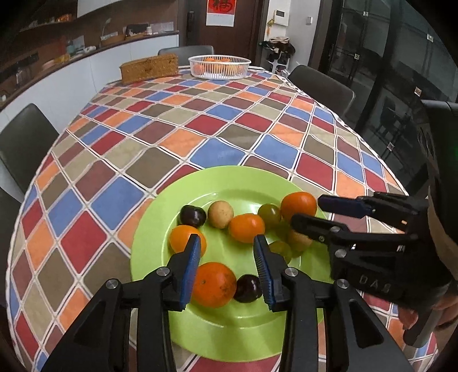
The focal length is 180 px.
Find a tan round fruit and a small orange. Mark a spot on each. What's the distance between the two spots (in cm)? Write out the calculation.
Tan round fruit: pixel (220, 213), depth ≈ 17.8 cm
Small orange: pixel (245, 226), depth ≈ 16.2 cm
Gap across the image ≈ 2.7 cm
Depth gap = 17.8 - 16.2 = 1.6 cm
Distance = √(gap across the image² + depth gap²) = √(2.7² + 1.6²) = 3.1 cm
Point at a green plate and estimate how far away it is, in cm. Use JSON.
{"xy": [234, 332], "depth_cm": 11.8}
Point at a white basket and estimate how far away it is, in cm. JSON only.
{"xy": [232, 70], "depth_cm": 56.0}
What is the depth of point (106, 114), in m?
0.375
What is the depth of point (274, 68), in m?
1.557
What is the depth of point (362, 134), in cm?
105.5
